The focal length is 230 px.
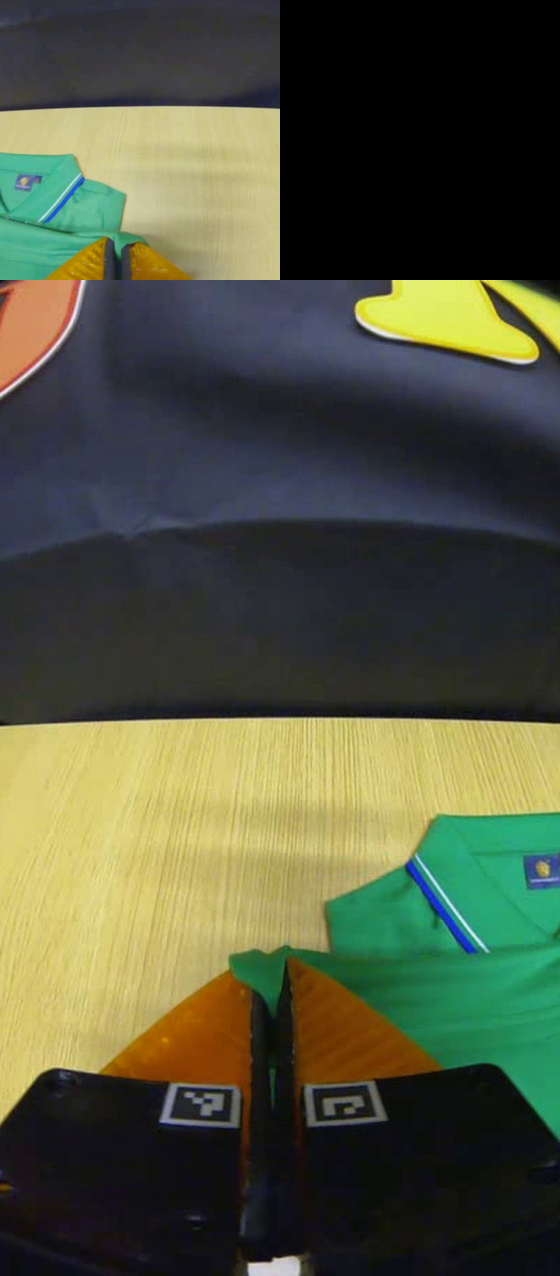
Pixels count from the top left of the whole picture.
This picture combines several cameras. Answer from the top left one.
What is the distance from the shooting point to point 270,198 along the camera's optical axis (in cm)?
24.1

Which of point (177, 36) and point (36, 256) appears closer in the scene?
point (36, 256)

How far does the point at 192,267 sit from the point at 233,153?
176 mm

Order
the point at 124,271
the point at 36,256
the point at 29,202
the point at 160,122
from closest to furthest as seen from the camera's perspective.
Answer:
the point at 124,271, the point at 36,256, the point at 29,202, the point at 160,122

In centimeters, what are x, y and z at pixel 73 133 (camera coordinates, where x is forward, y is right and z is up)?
(33.3, -10.1, 1.2)

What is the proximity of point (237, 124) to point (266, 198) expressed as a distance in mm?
139

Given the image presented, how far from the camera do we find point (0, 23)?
22.2cm

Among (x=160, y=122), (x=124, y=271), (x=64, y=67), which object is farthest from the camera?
(x=160, y=122)

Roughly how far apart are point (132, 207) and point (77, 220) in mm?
66

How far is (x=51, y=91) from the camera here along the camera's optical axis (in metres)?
0.341

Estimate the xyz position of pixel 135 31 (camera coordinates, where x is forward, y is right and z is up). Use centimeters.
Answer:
(24.7, -0.2, 15.3)

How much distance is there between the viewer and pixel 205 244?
0.212 m

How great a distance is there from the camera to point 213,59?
28.0cm

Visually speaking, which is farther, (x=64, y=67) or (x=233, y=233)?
(x=64, y=67)

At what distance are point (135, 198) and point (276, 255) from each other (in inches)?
7.62

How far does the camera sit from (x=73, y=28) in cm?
24.2

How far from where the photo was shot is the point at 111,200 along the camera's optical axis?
0.253 meters

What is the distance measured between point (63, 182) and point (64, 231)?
0.072 metres

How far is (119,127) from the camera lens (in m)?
0.335

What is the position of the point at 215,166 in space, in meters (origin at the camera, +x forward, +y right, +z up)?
(0.281, 0.099, -0.038)

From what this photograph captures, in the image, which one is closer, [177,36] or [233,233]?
[233,233]

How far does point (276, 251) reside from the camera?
19.2cm

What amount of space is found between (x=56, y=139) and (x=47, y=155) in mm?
32
